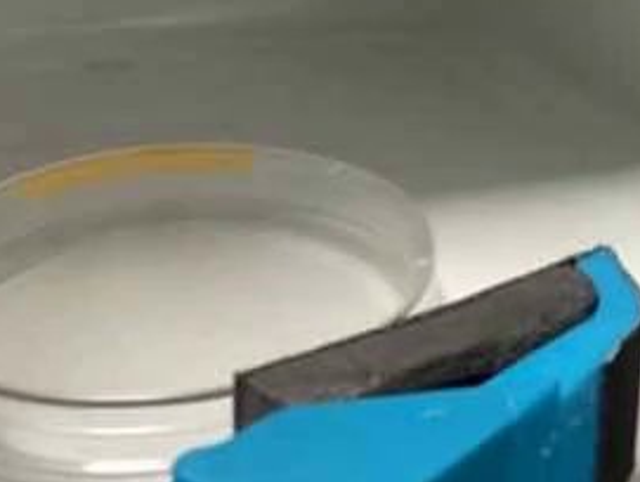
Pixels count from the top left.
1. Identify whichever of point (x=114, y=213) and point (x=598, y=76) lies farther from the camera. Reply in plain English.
Between point (x=114, y=213) and point (x=598, y=76), the greater distance from the camera belongs to point (x=598, y=76).
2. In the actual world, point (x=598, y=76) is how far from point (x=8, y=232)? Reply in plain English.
In the real scene, point (x=598, y=76) and point (x=8, y=232) are separated by 17.7 centimeters, point to point.
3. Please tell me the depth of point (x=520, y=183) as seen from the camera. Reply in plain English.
The camera sees point (x=520, y=183) at a depth of 27.8 centimeters.
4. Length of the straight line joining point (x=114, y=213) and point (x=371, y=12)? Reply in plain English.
The distance of point (x=114, y=213) from point (x=371, y=12) is about 18.6 centimeters.
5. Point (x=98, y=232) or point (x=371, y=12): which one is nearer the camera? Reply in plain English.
In this photo, of point (x=98, y=232) and point (x=371, y=12), the one closer to the camera is point (x=98, y=232).
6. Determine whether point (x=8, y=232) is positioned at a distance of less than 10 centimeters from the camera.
no
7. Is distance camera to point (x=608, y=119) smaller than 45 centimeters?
yes
